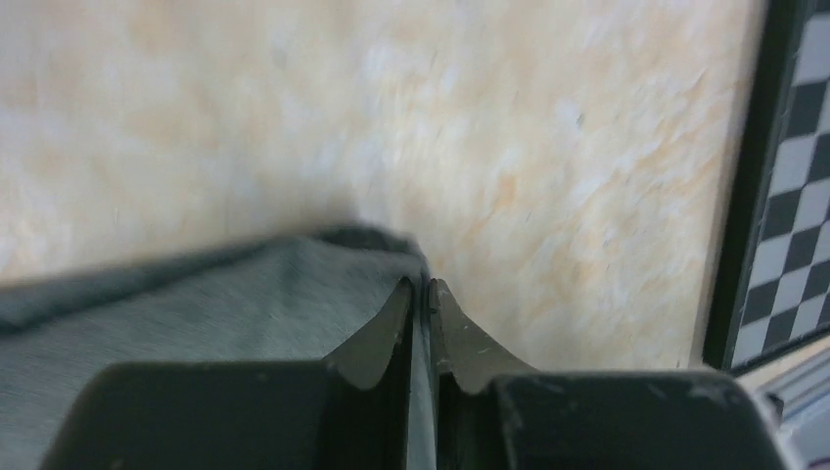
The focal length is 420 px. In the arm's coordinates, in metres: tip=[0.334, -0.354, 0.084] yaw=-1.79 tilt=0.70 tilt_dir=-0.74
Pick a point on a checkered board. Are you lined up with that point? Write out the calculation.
Checkered board: at (785, 310)
Going straight down, the gripper lands at: (373, 244)
Offset right in the image ≈ 0.336 m
Offset up in the image ≈ -0.089 m
Image right, in the arm's axes = (cos(yaw), sin(yaw)) = (cos(-1.79), sin(-1.79)) = (-0.217, -0.976)
Image up, in the arm's axes = (-sin(yaw), cos(yaw)) = (0.976, -0.217)
Move = offset right * image right + offset up * image up = 0.336 * (-0.217, -0.976) + (-0.089) * (0.976, -0.217) = (-0.160, -0.309) m
New position = tip + move = (0.334, -0.354) + (-0.160, -0.309) = (0.174, -0.663) m
Length of the move = sqrt((-0.160)^2 + (-0.309)^2) = 0.348 m
Lined up (within 0.02 m)? 0.348 >= 0.02, so no
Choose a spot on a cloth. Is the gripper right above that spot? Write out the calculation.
Cloth: at (263, 301)
Going straight down, the gripper lands at: (373, 244)
Offset right in the image ≈ -0.052 m
Offset up in the image ≈ -0.021 m
Image right, in the arm's axes = (cos(yaw), sin(yaw)) = (cos(-1.79), sin(-1.79)) = (-0.217, -0.976)
Image up, in the arm's axes = (-sin(yaw), cos(yaw)) = (0.976, -0.217)
Move = offset right * image right + offset up * image up = -0.052 * (-0.217, -0.976) + (-0.021) * (0.976, -0.217) = (-0.009, 0.055) m
New position = tip + move = (0.334, -0.354) + (-0.009, 0.055) = (0.325, -0.299) m
Length of the move = sqrt((-0.009)^2 + 0.055^2) = 0.056 m
Lined up (within 0.02 m)? 0.056 >= 0.02, so no
